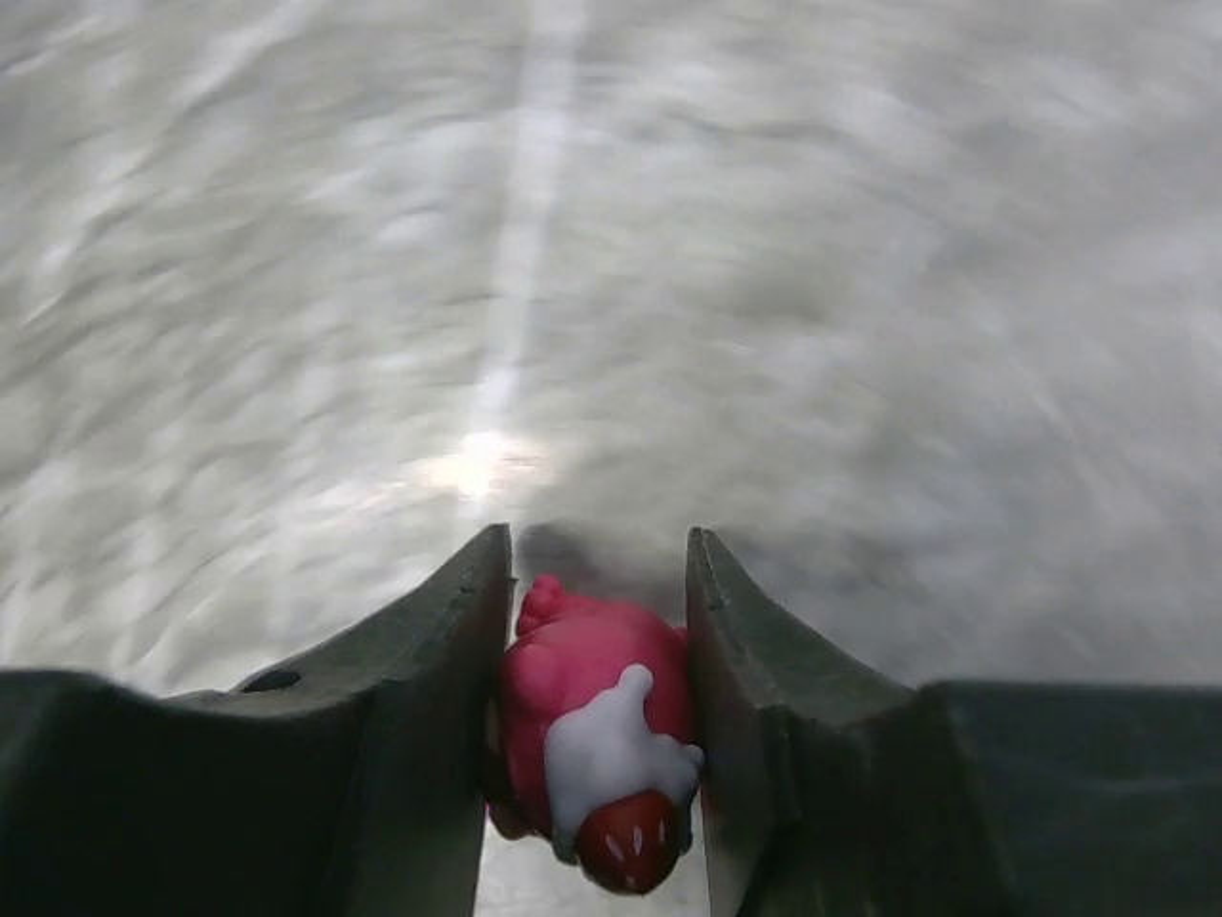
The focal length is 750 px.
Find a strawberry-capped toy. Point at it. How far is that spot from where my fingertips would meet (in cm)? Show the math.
Where the fingertips would meet: at (598, 547), depth ~ 14.9 cm
Strawberry-capped toy: at (596, 763), depth ~ 10.1 cm
Forward = object depth - fingertip depth = 10.1 - 14.9 = -4.8 cm
Right of the fingertips ~ 0.1 cm
Down from the fingertips ~ 2.3 cm
Distance = sqrt(forward**2 + right**2 + down**2) = sqrt((-4.8)**2 + 0.1**2 + 2.3**2) = 5.3 cm
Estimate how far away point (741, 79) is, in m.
0.160
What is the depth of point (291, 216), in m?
0.169
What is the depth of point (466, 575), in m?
0.115
